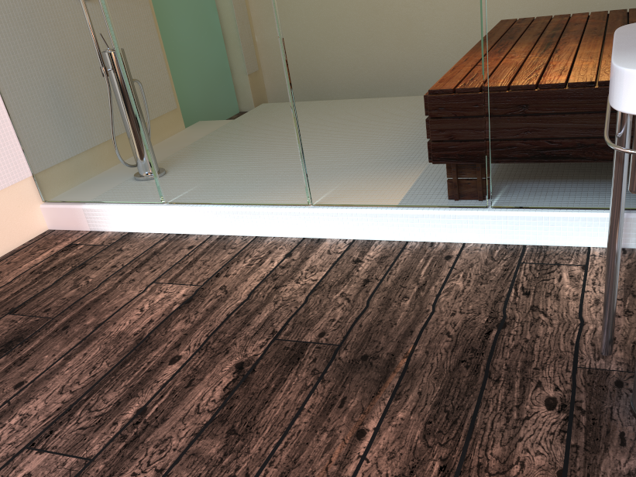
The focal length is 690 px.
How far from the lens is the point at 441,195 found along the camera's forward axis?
248 centimetres

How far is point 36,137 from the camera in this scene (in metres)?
3.04

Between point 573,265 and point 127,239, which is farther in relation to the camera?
point 127,239

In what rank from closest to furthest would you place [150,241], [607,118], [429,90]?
[607,118], [429,90], [150,241]

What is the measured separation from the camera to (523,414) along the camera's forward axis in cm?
159

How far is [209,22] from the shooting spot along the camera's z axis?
8.21ft

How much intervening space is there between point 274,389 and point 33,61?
1849 mm

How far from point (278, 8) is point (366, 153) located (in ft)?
1.90

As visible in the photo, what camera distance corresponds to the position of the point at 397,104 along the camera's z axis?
238cm

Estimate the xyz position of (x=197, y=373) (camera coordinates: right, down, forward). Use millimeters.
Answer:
(-341, 384, 1933)

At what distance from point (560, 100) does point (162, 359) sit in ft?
4.82

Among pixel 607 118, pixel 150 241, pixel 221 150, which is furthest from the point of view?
pixel 150 241

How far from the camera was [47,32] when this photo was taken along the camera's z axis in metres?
2.77

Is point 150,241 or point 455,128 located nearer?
point 455,128

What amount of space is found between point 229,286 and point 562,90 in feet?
4.18

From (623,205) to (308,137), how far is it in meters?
1.31

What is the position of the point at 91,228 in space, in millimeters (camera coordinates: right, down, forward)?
(-1031, -46, 3149)

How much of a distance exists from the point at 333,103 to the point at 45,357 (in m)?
1.29

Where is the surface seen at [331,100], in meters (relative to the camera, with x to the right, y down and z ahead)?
(0.05, -0.49, 2.46)

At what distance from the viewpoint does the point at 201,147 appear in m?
2.75

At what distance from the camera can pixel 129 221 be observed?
9.99ft

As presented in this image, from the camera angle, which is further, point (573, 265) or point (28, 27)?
point (28, 27)

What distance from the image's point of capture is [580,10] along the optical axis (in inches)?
80.8
